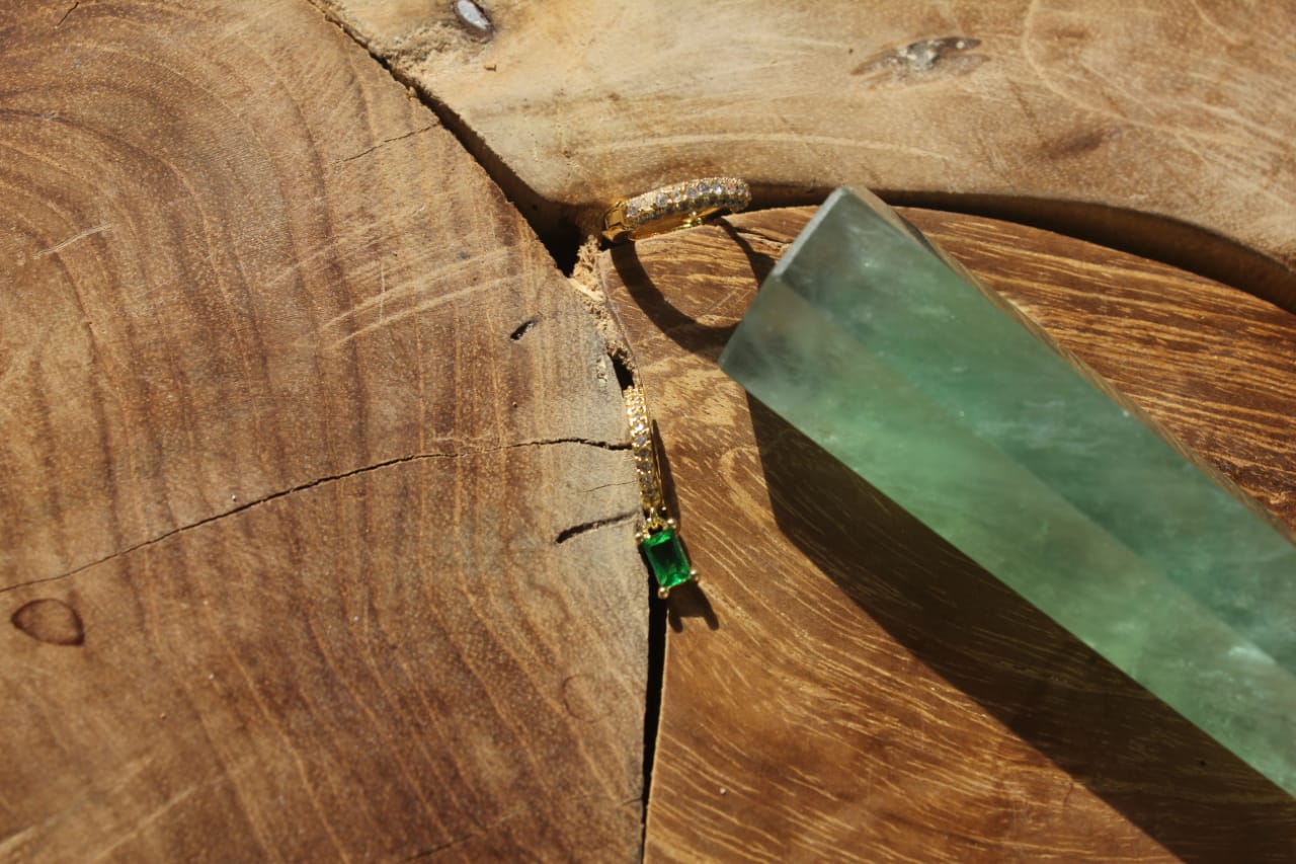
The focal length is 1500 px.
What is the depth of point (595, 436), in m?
0.127
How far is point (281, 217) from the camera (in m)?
0.128
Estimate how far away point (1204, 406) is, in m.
0.135
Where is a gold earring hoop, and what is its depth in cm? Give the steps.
Pixel: (674, 208)
Endpoints: (602, 226), (749, 188)
Span in the image = sqrt((749 - 602)**2 + (226 - 188)**2) = 152 px
Real span ~ 1.3 cm
Depth = focal length * real span / span in the image = 1500 * 1.3 / 152 = 12.8 cm
